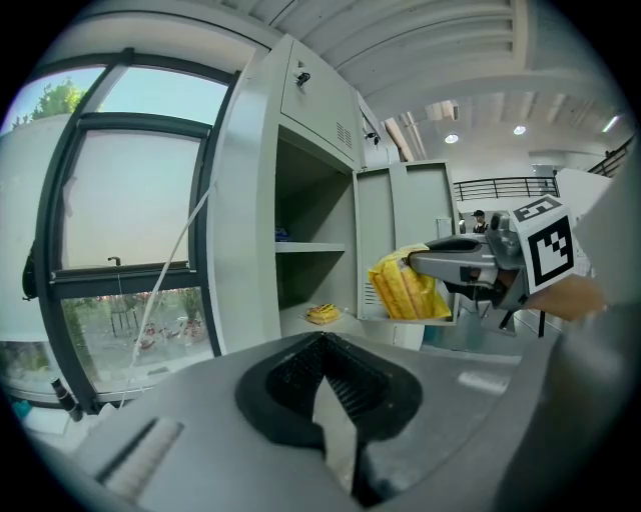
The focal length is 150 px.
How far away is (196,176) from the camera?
2.003 feet

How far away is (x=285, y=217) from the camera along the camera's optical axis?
642 mm

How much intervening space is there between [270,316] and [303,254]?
377mm

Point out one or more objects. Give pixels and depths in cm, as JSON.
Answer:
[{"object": "yellow packet", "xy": [409, 291], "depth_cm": 19.7}]

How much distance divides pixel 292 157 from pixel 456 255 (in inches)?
15.07

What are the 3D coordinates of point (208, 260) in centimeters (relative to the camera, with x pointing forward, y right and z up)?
(63.1, -54.5, -1.4)

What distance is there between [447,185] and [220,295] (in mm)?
692

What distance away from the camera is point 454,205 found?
0.279 m

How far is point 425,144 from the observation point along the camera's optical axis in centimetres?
416.0

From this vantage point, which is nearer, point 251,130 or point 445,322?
point 251,130

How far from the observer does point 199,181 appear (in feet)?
2.020

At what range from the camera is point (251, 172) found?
20.4 cm

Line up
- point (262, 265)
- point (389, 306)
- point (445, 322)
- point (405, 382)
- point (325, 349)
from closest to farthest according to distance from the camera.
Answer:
point (405, 382) < point (325, 349) < point (262, 265) < point (389, 306) < point (445, 322)

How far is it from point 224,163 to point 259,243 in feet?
1.276

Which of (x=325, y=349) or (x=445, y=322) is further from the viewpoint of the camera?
(x=445, y=322)

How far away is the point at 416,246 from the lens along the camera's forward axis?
187 millimetres

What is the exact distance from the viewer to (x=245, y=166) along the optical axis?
8.89 inches

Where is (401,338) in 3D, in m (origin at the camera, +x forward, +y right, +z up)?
(0.754, 0.456, -0.469)
